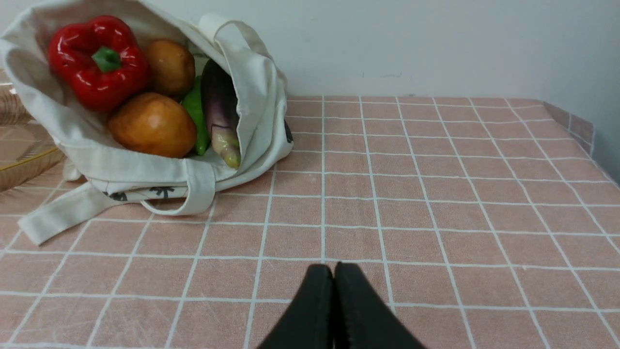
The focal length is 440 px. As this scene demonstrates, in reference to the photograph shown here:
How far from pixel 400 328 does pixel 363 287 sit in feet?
0.057

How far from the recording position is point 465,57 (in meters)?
0.563

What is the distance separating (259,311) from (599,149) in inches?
23.19

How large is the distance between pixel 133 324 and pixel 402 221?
22.2 centimetres

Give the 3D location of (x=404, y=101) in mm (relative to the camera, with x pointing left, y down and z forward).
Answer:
(-112, -107, 579)

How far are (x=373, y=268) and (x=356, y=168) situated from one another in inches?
5.27

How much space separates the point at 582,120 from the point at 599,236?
30.9 cm

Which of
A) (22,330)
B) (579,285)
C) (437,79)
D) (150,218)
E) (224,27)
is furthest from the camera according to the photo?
(437,79)

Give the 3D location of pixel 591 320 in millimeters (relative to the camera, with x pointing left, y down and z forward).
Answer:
(-186, 94, 302)

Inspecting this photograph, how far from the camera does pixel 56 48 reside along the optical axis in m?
0.348

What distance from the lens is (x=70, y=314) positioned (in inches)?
11.50

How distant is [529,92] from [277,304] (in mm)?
473

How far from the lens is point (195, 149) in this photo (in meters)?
0.427

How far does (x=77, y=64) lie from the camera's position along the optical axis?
353 mm

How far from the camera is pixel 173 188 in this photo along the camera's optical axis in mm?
361

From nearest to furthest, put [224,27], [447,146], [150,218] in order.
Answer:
[150,218] < [224,27] < [447,146]

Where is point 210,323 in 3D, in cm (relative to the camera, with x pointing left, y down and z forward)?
(7.2, 9.3, 29.1)

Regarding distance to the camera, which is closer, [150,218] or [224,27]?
[150,218]

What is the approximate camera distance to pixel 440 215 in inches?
15.30

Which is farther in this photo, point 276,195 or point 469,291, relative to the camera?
point 276,195

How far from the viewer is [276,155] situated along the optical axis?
411 mm

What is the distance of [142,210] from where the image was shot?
38.0cm
